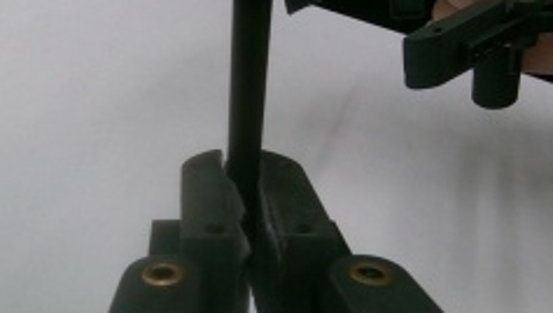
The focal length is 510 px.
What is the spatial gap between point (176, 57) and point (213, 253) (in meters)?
0.339

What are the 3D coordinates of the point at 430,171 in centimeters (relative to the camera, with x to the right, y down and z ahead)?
(9.7, 1.0, 34.7)

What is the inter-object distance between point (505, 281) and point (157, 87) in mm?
238

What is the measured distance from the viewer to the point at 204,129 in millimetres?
324

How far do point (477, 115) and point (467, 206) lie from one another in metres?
0.123

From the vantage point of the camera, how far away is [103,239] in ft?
0.759

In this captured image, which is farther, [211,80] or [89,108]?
[211,80]

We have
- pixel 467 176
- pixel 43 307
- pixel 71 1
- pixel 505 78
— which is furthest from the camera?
pixel 71 1

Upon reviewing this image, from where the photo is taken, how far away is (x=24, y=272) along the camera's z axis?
0.672 feet

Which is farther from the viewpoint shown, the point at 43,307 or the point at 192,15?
the point at 192,15

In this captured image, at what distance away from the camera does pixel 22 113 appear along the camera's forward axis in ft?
0.947

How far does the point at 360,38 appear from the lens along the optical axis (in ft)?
1.628

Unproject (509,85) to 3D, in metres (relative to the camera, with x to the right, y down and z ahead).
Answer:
(0.121, -0.038, 0.292)

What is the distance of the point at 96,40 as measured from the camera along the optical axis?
1.245ft

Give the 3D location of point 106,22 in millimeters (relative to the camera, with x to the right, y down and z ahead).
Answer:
(-143, -114, 409)

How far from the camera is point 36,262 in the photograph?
210 mm

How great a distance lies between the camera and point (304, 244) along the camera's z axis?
0.069m

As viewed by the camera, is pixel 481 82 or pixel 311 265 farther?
pixel 481 82

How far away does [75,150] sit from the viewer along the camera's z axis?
0.903ft

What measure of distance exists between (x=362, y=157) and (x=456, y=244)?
7.8cm

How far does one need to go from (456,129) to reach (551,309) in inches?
6.20

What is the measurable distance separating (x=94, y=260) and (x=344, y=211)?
0.465ft

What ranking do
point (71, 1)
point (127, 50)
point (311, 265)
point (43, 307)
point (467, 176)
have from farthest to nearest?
point (71, 1), point (127, 50), point (467, 176), point (43, 307), point (311, 265)
